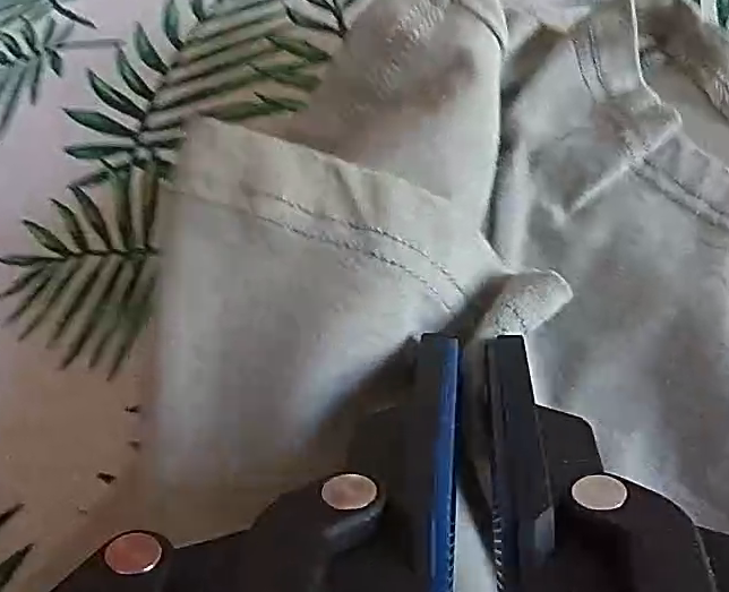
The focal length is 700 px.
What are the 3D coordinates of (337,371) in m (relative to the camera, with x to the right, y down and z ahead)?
(-0.005, 0.013, 0.128)

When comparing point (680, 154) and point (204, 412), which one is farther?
point (680, 154)

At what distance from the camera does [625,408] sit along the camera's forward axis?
0.130 meters

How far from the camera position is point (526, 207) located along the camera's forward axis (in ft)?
0.512

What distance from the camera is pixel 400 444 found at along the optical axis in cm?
9.8

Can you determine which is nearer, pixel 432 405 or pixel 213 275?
pixel 432 405

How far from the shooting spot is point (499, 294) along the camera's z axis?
5.55 inches

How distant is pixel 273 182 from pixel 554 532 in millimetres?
93

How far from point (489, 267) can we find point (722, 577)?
0.085m

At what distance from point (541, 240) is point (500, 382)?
4.9cm

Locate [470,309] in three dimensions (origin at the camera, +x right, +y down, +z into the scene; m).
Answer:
(0.020, 0.003, 0.139)

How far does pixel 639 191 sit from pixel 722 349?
0.142ft

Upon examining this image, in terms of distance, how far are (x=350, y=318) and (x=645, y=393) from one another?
0.190ft

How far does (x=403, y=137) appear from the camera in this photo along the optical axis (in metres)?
0.160

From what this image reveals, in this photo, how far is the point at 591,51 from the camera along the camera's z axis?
0.579ft

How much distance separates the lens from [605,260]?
5.78 inches

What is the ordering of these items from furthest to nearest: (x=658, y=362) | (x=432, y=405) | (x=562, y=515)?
(x=658, y=362), (x=432, y=405), (x=562, y=515)

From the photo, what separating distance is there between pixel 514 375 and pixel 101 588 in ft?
0.230

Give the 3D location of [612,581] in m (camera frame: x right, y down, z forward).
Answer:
(0.027, 0.034, 0.075)

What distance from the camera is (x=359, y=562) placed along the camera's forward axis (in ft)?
0.266

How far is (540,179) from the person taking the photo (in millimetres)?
159

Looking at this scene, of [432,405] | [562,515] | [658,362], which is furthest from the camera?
[658,362]
